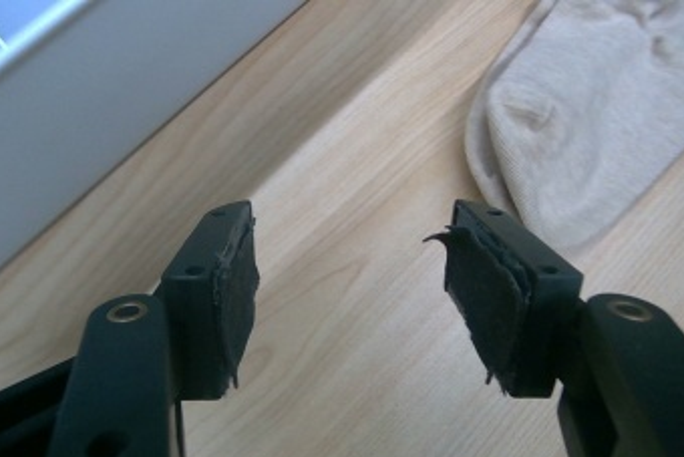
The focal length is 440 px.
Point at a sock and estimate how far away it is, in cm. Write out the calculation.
Location: (598, 111)
Edges: (522, 28), (682, 150)
Size in pixels = sqrt((682 - 522)^2 + (150 - 28)^2) = 201 px
Actual size ≈ 8.5 cm
Distance from the camera = focal length * actual size / size in pixels = 440 * 8.5 / 201 = 18.6 cm
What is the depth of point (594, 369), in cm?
6.6
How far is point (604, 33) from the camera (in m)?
0.18
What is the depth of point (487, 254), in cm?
9.1
